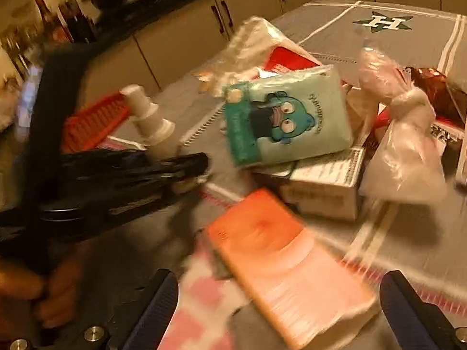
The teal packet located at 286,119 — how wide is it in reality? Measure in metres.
Just about 0.075 m.

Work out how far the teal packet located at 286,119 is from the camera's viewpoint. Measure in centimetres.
The camera is 17.2 cm from the teal packet located at 286,119.

